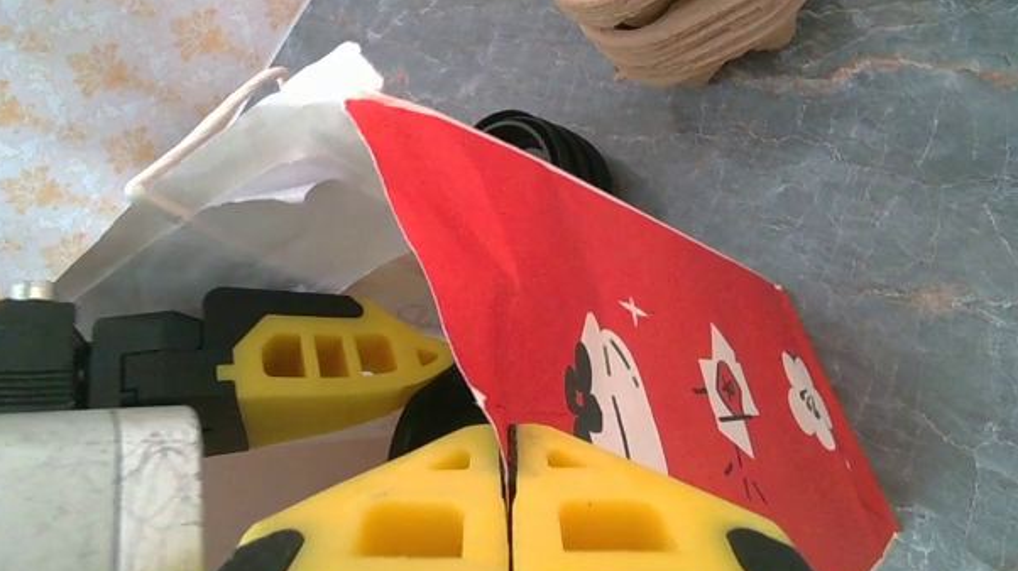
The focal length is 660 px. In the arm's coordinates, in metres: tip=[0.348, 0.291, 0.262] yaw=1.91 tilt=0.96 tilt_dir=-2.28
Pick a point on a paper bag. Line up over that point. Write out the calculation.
Paper bag: at (597, 325)
Going straight down, the gripper lands at: (606, 453)
Offset right in the picture ≈ -0.002 m
Offset up in the picture ≈ 0.023 m
Picture right, in the arm's axes = (cos(yaw), sin(yaw)) = (cos(1.91), sin(1.91)) = (-0.333, 0.943)
Picture up, in the arm's axes = (-sin(yaw), cos(yaw)) = (-0.943, -0.333)
Move = offset right × picture right + offset up × picture up = -0.002 × (-0.333, 0.943) + 0.023 × (-0.943, -0.333) = (-0.021, -0.010) m
New position = tip + move = (0.348, 0.291) + (-0.021, -0.010) = (0.327, 0.281) m
Distance to move = √((-0.021)² + (-0.010)²) = 0.023 m
Lined up to begin with (within 0.02 m)? 0.023 ≥ 0.02, so no
